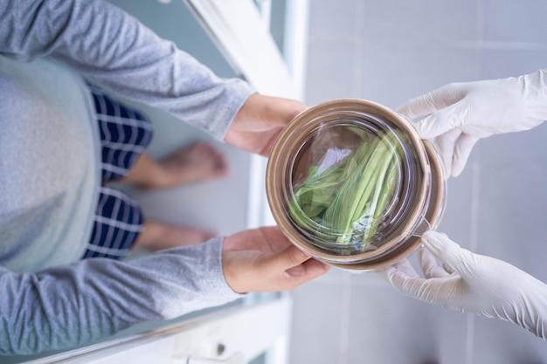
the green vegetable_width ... 8.3 centimeters
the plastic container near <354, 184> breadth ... 15.6 centimeters
